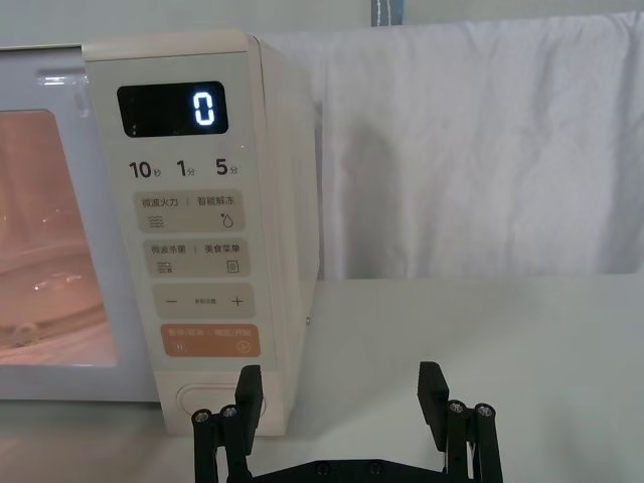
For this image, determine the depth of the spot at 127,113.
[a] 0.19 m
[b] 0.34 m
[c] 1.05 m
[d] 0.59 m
a

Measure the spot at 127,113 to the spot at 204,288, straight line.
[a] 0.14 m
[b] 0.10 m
b

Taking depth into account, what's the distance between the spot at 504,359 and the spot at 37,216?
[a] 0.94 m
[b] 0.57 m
b

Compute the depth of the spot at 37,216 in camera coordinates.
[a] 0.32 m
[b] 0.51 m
b

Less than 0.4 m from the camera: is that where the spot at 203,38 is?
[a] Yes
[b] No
a

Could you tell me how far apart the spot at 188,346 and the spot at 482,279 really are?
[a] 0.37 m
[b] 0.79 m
a

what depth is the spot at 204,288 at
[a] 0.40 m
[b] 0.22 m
b

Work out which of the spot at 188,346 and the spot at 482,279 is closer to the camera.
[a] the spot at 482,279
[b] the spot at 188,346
b

